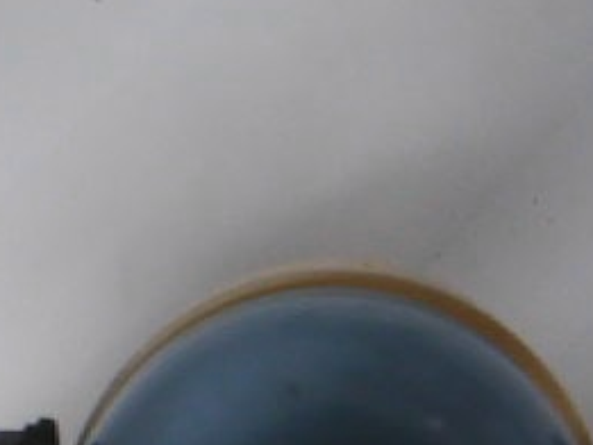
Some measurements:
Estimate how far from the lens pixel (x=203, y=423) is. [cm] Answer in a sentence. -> Relative to the camera, pixel (x=203, y=423) sits at a depth of 9.9 cm.
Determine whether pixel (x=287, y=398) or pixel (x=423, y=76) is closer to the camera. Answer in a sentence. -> Of pixel (x=423, y=76) and pixel (x=287, y=398), the one nearer the lens is pixel (x=287, y=398).
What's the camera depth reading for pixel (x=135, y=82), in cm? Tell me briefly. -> The camera's distance to pixel (x=135, y=82) comes out to 21.4 cm.
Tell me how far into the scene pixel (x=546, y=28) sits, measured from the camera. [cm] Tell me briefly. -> Pixel (x=546, y=28) has a depth from the camera of 21.7 cm.
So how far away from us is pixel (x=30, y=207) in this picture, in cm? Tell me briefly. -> Pixel (x=30, y=207) has a depth from the camera of 21.1 cm.
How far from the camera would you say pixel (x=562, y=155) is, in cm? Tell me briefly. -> The camera is separated from pixel (x=562, y=155) by 21.3 cm.
